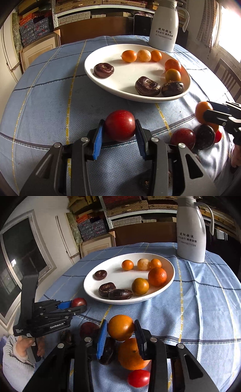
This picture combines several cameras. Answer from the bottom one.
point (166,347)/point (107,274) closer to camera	point (166,347)
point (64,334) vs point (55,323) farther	point (64,334)
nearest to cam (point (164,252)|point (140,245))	point (164,252)
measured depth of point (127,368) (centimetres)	9.3
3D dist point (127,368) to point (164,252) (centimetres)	46.2
